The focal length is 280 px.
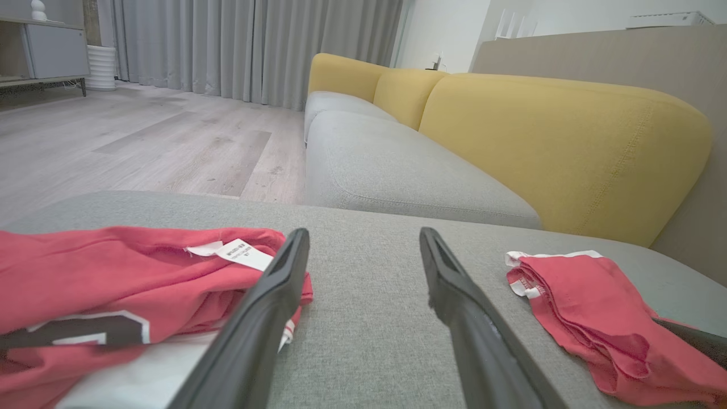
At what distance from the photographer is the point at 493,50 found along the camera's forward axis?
1528 mm

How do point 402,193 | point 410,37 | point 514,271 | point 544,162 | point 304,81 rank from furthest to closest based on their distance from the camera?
point 304,81, point 410,37, point 544,162, point 402,193, point 514,271

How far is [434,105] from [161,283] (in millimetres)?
1538

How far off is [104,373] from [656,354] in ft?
1.075

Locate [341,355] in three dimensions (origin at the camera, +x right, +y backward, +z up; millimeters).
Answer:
(-14, -182, -91)

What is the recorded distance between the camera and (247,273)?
16.3cm

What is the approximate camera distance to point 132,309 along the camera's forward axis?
13.1cm

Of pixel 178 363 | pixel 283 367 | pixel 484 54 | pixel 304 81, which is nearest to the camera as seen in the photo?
pixel 178 363

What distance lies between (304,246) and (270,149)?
1.852m

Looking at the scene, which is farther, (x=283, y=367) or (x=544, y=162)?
(x=544, y=162)

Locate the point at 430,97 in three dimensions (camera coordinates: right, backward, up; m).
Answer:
(0.371, -1.534, 0.666)

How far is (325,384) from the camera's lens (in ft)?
0.539

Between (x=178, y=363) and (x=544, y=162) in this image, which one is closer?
(x=178, y=363)

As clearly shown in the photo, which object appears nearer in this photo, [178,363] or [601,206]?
[178,363]

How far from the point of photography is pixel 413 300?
0.790ft

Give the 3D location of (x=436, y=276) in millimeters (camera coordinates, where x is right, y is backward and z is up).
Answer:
(23, -86, -18)

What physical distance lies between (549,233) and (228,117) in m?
2.553

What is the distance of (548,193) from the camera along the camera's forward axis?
0.738 meters

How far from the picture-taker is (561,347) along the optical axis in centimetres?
22.3

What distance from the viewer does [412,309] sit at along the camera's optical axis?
231mm

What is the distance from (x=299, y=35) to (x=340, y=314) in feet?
11.845

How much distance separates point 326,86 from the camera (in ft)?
8.511

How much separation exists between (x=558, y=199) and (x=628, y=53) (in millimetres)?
611
